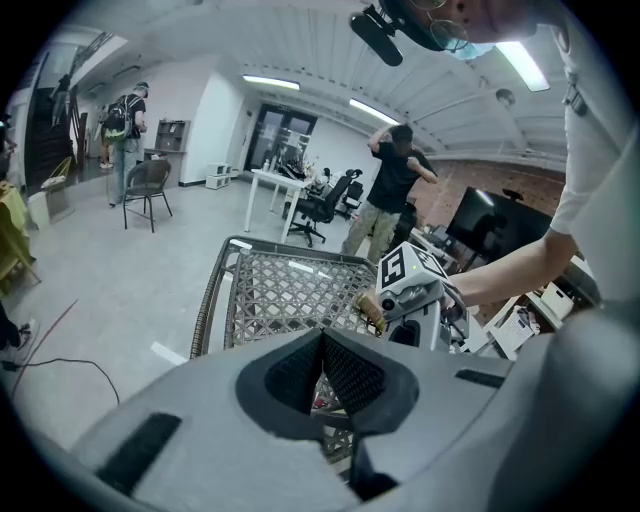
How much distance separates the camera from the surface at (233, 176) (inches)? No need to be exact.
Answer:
149 in.
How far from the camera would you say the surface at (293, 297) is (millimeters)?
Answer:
370 mm.
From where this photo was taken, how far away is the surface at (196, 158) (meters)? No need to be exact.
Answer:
2.29 m.
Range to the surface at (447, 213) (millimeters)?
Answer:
2196 mm.
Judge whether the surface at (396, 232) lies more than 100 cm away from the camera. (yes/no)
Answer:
Yes.
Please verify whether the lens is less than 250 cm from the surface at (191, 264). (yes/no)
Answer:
Yes.
